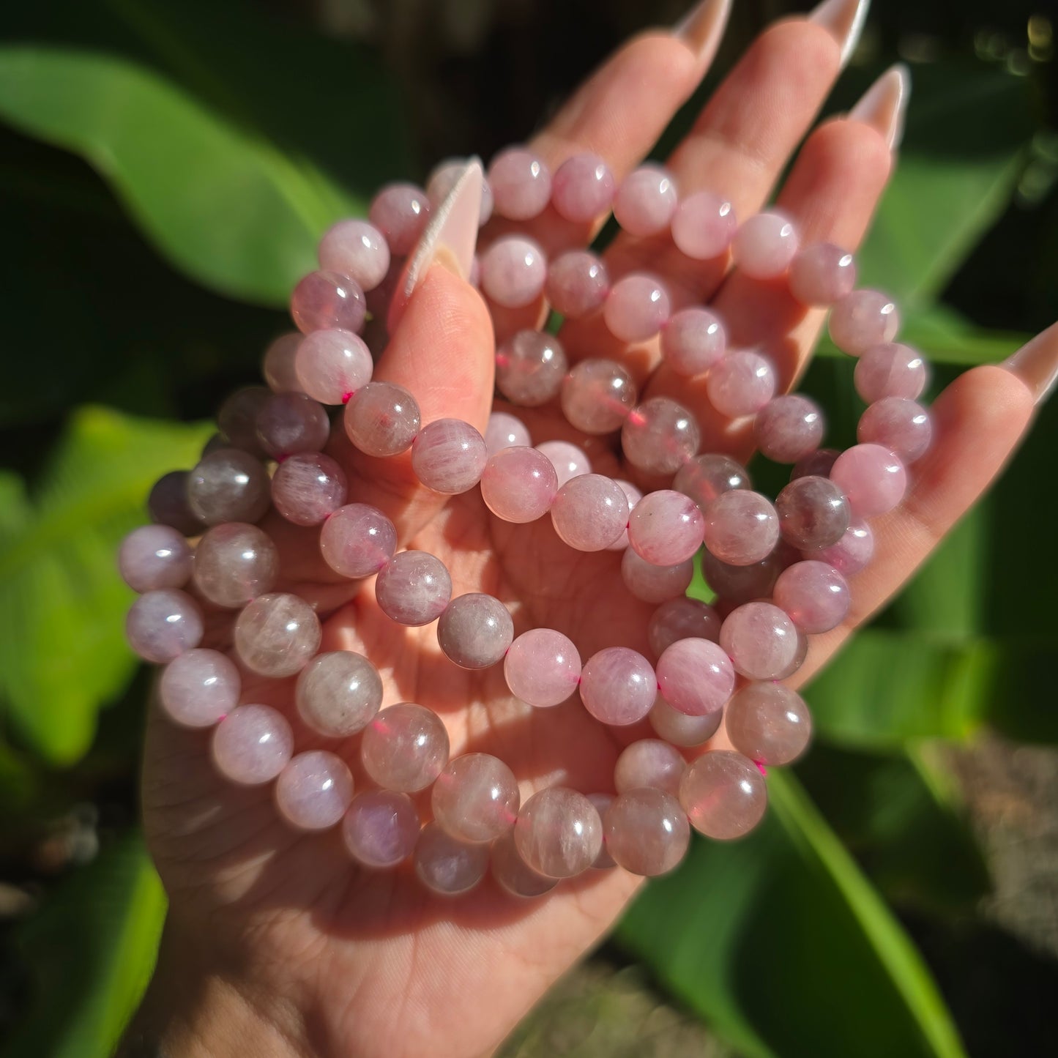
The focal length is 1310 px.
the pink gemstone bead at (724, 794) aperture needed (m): 0.010
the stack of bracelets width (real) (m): 0.095
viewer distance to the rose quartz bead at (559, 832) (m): 0.145
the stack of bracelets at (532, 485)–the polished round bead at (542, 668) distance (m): 0.021
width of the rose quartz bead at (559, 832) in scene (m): 0.010
